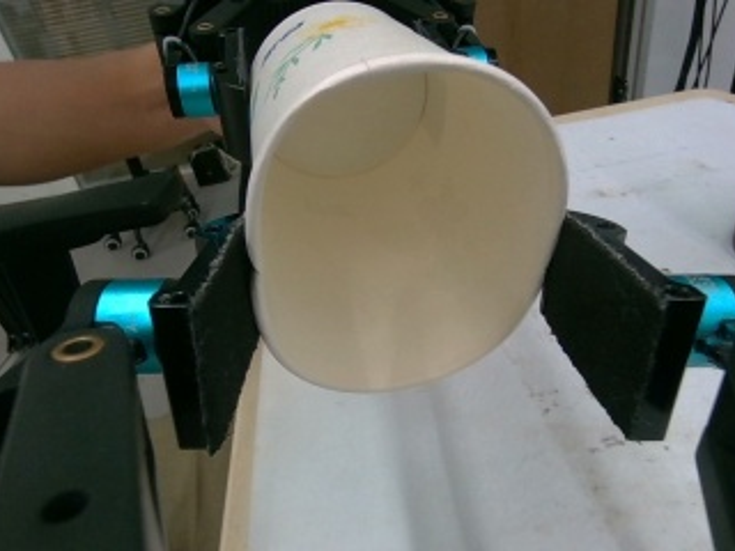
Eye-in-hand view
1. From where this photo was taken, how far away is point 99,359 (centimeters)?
6.7 cm.
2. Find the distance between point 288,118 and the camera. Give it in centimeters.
7.8 cm.
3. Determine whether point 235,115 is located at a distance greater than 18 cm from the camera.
No.
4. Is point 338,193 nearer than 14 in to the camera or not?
Yes.
